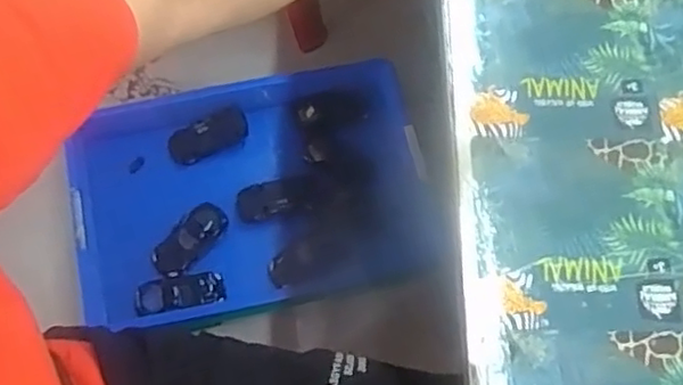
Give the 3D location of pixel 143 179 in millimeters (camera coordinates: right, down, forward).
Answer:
(-336, -22, 1205)

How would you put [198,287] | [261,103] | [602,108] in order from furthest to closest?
[261,103] → [198,287] → [602,108]

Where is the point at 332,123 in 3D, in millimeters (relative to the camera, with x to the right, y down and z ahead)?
(-15, -119, 1226)

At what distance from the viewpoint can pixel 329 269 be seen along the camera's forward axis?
1129mm

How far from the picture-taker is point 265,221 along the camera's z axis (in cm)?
117.4

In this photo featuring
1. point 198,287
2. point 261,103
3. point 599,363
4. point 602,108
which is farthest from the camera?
point 261,103

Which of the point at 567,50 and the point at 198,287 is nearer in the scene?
the point at 567,50

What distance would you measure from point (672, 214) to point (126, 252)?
2.884 feet

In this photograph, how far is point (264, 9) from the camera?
1.599ft

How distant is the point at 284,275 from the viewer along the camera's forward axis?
3.738 feet

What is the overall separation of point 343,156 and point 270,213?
157 mm

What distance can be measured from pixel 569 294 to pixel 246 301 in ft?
2.196

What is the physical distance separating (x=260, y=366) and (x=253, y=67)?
35.90 inches

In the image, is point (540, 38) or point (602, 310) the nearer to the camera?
point (602, 310)

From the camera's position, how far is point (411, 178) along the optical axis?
117.2cm

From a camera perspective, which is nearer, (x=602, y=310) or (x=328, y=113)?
(x=602, y=310)

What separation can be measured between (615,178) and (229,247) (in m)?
0.748

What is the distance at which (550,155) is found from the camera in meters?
0.520

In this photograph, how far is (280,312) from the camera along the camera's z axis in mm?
1122

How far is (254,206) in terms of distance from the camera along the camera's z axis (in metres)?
1.183

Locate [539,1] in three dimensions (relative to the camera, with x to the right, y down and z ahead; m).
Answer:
(0.158, -0.153, 0.568)

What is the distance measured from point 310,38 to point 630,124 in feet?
3.118

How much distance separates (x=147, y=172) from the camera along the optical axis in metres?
1.208
